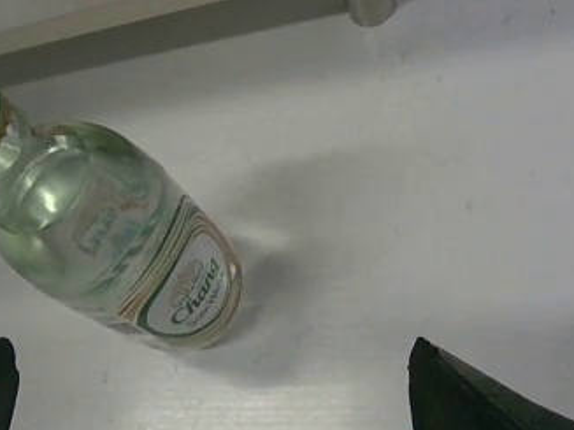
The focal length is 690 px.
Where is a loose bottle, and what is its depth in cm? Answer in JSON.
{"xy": [97, 236], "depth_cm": 22.9}
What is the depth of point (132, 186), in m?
0.235
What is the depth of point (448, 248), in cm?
30.6
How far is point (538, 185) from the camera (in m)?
0.300
